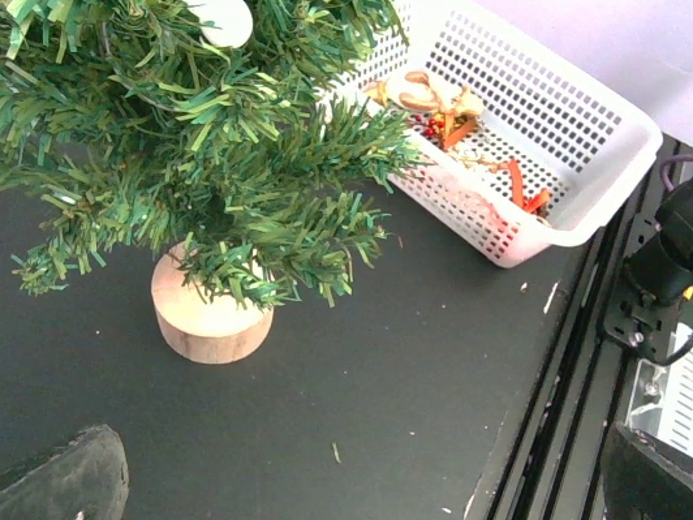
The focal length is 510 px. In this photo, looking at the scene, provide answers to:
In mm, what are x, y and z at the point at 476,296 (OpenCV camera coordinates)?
(128, 36, 501)

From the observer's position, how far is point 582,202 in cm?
53.4

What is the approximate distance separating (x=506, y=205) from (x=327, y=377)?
0.209 m

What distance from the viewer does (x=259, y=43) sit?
174mm

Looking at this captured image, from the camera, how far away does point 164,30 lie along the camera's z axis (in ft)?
0.486

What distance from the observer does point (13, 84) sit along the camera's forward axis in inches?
7.50

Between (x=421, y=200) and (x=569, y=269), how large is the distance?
180 millimetres

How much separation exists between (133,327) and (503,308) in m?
0.339

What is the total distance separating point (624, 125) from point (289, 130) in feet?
1.484

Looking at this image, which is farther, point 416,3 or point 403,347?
point 416,3

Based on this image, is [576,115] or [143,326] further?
[576,115]

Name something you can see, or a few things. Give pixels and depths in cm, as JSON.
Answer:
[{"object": "black tabletop", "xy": [338, 355], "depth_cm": 43.7}]

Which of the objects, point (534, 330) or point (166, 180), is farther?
point (534, 330)

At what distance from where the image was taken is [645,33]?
0.667 metres

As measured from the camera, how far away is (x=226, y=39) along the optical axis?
6.06 inches

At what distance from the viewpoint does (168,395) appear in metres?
0.392

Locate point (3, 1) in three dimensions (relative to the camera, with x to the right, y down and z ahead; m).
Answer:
(-0.097, -0.073, 0.149)

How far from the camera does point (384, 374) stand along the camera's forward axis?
17.10 inches
